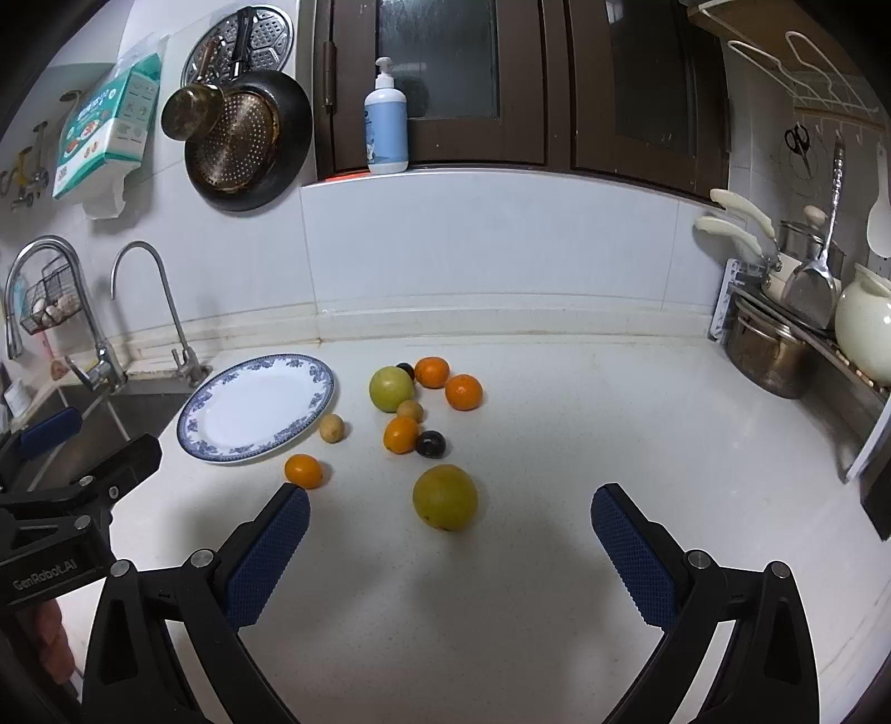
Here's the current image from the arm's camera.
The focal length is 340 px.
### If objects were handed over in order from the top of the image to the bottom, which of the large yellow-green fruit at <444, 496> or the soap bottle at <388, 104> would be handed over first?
the soap bottle

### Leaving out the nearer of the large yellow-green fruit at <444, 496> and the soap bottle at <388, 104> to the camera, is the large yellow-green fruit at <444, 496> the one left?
no

